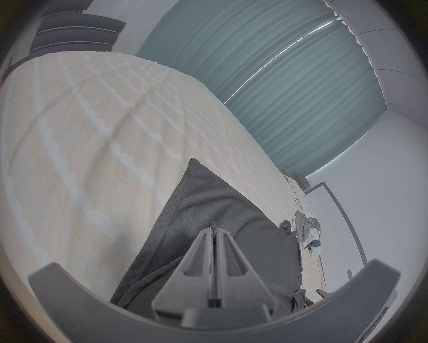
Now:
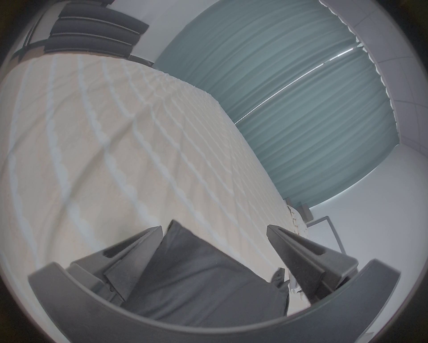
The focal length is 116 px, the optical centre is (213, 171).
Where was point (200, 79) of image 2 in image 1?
[184, 66]
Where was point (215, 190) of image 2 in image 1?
[218, 147]
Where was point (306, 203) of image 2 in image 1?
[301, 172]
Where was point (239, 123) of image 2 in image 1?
[227, 102]
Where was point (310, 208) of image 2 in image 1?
[306, 177]
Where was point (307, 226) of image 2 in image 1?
[306, 193]
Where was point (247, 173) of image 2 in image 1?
[242, 141]
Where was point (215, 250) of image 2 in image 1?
[227, 185]
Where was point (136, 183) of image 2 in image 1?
[160, 133]
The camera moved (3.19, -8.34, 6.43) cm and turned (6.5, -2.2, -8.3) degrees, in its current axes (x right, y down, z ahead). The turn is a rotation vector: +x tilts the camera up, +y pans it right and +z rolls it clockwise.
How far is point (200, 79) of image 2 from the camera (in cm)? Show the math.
In image 1: (184, 66)
Lens distortion: too large to triangulate
Depth by eye ≈ 123.5 cm
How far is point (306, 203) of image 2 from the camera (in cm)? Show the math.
In image 1: (301, 172)
Lens distortion: too large to triangulate
Depth by eye ≈ 149.2 cm
